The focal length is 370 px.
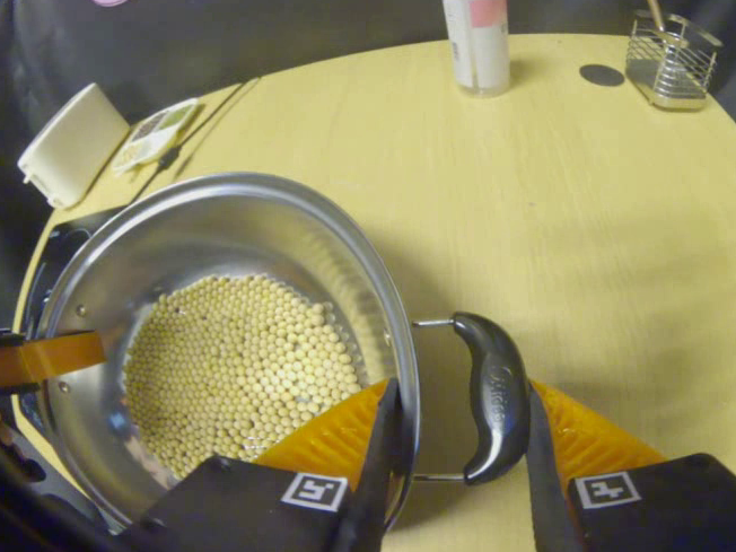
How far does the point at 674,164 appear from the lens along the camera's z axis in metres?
0.22

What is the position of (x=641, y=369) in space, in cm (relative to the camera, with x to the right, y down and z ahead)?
(16.1, 7.3, 16.9)

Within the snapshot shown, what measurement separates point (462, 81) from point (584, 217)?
0.717 ft

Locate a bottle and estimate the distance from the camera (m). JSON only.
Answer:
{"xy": [474, 20], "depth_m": 0.242}

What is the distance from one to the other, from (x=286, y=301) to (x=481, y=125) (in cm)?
25.3

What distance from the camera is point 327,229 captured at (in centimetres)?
17.5

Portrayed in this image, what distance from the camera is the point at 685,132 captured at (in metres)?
0.23

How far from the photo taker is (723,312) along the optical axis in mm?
158

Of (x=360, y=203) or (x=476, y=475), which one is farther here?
(x=360, y=203)

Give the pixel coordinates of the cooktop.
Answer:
(70,235)

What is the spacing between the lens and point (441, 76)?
370mm

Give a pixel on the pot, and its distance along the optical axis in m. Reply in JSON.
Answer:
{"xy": [207, 218], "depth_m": 0.225}

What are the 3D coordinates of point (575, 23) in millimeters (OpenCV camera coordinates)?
(280, -424, 342)

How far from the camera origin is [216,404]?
215 mm

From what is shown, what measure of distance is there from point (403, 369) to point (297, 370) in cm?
10.0

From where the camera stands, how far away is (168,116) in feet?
1.62

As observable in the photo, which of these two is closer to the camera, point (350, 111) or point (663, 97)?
point (663, 97)

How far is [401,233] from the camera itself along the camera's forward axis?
27.5 centimetres

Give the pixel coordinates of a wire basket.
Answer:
[668, 60]

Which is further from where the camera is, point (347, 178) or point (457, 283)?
point (347, 178)

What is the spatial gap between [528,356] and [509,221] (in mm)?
115
